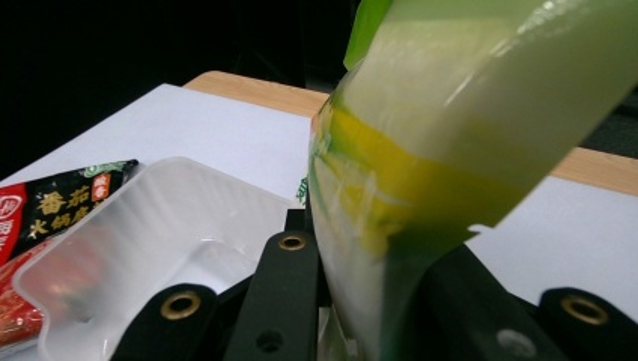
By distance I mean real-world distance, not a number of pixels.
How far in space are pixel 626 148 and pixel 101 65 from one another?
1.84 m

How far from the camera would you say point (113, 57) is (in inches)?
42.32

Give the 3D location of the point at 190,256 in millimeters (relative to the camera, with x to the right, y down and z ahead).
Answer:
(-114, 68, 290)

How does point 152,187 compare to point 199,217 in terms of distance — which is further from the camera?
point 199,217

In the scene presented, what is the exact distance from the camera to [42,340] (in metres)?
0.20

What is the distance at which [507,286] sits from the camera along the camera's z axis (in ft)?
0.78

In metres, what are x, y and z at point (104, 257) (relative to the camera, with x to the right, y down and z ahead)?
(-0.151, 0.055, 0.230)

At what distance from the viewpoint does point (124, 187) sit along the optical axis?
23.1 cm

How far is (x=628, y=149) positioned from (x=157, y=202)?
154.6cm

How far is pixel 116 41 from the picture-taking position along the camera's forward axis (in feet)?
3.52

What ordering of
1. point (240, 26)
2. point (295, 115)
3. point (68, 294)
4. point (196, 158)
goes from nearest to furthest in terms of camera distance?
point (68, 294) < point (196, 158) < point (295, 115) < point (240, 26)

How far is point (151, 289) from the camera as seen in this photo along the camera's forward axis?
0.27m

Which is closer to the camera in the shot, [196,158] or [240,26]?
[196,158]

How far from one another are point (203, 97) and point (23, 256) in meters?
0.30

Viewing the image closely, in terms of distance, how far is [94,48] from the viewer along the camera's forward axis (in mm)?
1018

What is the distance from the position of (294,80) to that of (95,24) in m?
0.80

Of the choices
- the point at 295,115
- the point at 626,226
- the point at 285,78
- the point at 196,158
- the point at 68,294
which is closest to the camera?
the point at 68,294

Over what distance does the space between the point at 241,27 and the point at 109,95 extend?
2.026 ft

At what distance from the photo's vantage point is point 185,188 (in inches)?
10.14

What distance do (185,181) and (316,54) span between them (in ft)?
4.57

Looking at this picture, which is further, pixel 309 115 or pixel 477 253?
pixel 309 115

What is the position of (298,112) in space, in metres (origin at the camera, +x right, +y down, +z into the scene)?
(-0.028, -0.097, 0.468)

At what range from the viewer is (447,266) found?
6.7cm
